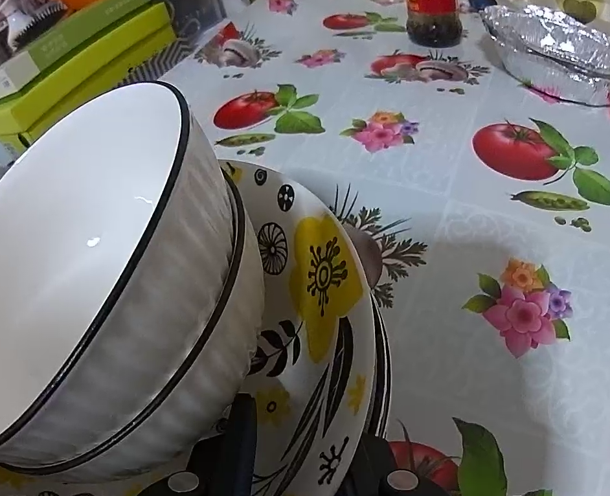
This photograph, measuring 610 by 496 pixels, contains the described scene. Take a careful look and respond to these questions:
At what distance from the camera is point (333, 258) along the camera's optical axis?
0.118m

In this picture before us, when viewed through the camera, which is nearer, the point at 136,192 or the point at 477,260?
the point at 136,192

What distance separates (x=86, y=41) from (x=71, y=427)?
0.530m

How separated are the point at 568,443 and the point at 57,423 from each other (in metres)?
0.192

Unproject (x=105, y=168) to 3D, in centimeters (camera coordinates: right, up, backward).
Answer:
(-7.4, 3.2, -13.5)

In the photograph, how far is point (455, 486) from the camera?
5.42 inches

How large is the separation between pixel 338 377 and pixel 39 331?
125mm

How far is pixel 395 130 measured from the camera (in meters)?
0.299

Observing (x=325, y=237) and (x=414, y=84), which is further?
(x=414, y=84)

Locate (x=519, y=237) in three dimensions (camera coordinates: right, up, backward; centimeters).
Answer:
(12.7, 0.9, -21.2)

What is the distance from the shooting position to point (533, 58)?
0.901ft

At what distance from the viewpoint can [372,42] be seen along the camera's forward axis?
43.2 centimetres

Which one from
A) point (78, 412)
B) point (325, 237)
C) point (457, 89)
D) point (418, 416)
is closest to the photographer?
point (78, 412)

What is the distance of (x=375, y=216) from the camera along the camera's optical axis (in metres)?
0.245

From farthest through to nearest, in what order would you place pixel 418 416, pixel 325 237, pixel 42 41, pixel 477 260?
pixel 42 41, pixel 477 260, pixel 418 416, pixel 325 237

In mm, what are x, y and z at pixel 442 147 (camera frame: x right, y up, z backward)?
(101, 76, -276)

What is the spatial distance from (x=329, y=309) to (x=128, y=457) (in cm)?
7.0

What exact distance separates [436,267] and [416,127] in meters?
0.137

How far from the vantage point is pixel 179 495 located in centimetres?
6.4

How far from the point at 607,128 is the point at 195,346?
1.201 ft

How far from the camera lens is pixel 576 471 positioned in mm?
126

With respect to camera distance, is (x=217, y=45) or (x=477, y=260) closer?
(x=477, y=260)

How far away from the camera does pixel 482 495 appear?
132 millimetres
